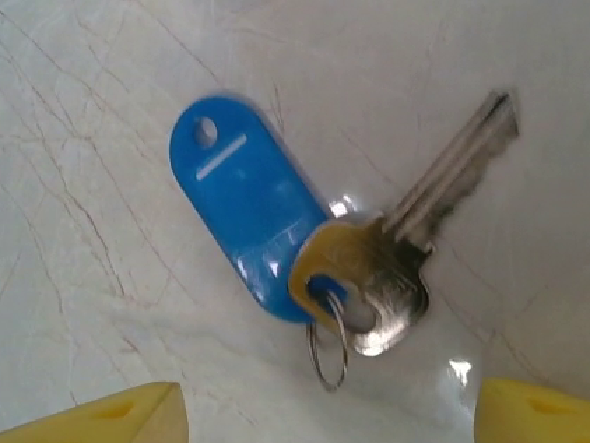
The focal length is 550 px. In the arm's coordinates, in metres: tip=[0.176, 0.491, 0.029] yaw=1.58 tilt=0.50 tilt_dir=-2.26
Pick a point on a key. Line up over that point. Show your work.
Key: at (361, 271)
Where the gripper would land: (357, 372)
Gap right in the image: about 0.002 m
Gap up in the image: about 0.022 m
Image right, in the arm's axes = (cos(yaw), sin(yaw)) = (cos(1.58), sin(1.58)) = (-0.009, 1.000)
Image up, in the arm's axes = (-sin(yaw), cos(yaw)) = (-1.000, -0.009)
Move = gap right * image right + gap up * image up = 0.002 * (-0.009, 1.000) + 0.022 * (-1.000, -0.009) = (-0.022, 0.002) m
Goal = tip + move = (0.176, 0.491) + (-0.022, 0.002) = (0.154, 0.493) m
Length of the move = sqrt((-0.022)^2 + 0.002^2) = 0.022 m
Lined up before the move (within 0.02 m)? 0.022 >= 0.02, so no
